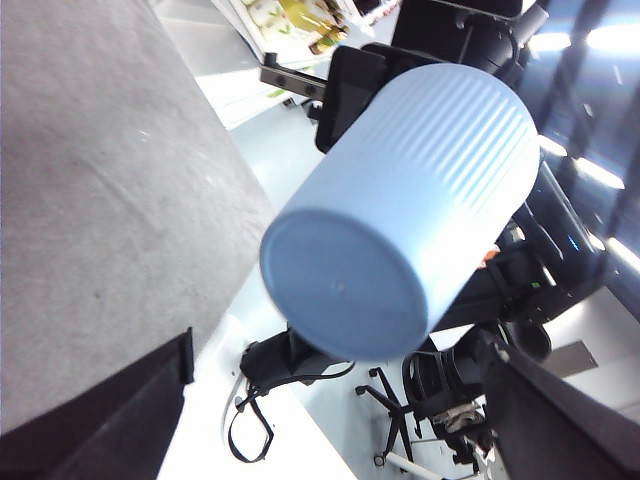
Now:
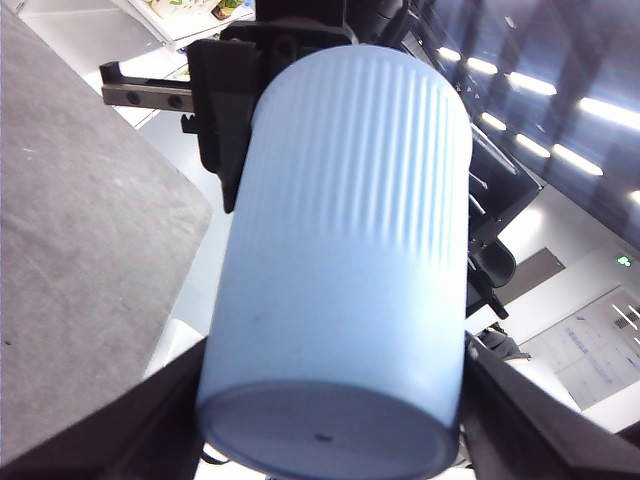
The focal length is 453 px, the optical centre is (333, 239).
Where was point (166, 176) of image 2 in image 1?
[247, 183]
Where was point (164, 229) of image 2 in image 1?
[237, 230]
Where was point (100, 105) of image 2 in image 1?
[205, 108]
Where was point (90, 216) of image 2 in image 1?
[181, 203]
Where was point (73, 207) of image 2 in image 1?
[169, 192]
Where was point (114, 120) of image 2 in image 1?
[215, 124]
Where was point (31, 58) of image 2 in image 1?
[160, 54]
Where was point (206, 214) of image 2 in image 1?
hidden
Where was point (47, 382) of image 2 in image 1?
[121, 340]
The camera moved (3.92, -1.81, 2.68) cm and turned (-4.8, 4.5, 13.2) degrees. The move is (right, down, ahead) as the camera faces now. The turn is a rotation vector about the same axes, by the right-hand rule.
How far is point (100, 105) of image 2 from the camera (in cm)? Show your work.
Match in image 1: (205, 108)
Lens distortion: small
Without the rotation = (205, 108) rotated by (4.8, -4.5, -13.2) degrees = (129, 101)
Disparity in x = 129 − 100 = 29 px
Pixels from centre = 129 − 333 = -204 px
Depth = (focal length × move right − pixels from centre × move ahead) / disparity = (453 × 3.92 − (-204) × 2.68) / 29 = (1775.76 − (-546.72)) / 29 = 2322.48 / 29 = 80.1 cm
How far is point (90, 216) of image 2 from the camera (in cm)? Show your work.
Match in image 1: (181, 203)
Lens distortion: small
Without the rotation = (181, 203) rotated by (4.8, -4.5, -13.2) degrees = (130, 204)
Disparity in x = 130 − 90 = 40 px
Pixels from centre = 130 − 333 = -203 px
Depth = (focal length × move right − pixels from centre × move ahead) / disparity = (453 × 3.92 − (-203) × 2.68) / 40 = (1775.76 − (-544.04)) / 40 = 2319.8 / 40 = 58.0 cm
